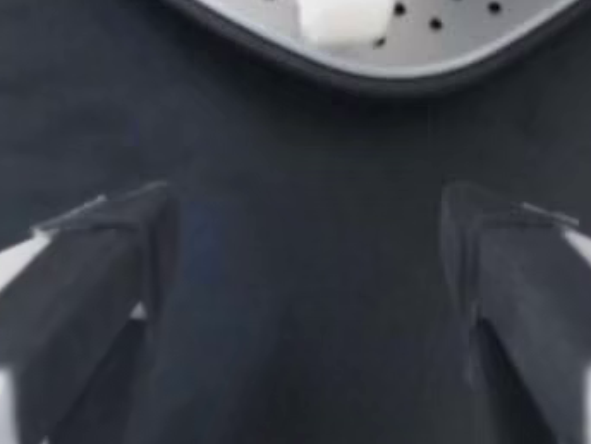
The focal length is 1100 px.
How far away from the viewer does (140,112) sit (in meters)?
0.287

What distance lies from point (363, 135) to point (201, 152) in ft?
0.139

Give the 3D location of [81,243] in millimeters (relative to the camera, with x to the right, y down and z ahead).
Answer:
(-20, 2, 103)

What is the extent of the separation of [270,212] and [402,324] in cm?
4.5

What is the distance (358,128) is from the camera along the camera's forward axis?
0.287 meters

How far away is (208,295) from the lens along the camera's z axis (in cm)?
28.3

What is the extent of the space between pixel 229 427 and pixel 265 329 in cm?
2.7

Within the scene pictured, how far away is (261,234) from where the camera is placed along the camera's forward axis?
11.20 inches

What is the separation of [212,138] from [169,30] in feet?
0.103

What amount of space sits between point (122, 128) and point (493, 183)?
9.8cm

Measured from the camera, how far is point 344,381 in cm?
28.1

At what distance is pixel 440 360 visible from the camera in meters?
0.281

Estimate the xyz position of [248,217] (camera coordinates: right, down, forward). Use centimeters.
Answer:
(-1.2, -0.1, 28.5)

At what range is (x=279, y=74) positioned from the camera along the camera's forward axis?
28.8 centimetres

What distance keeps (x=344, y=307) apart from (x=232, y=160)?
0.048 m

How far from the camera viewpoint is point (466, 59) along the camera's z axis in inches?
10.05

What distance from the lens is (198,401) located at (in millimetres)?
280

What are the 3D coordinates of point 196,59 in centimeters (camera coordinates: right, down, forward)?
(-2.6, -4.3, 28.9)
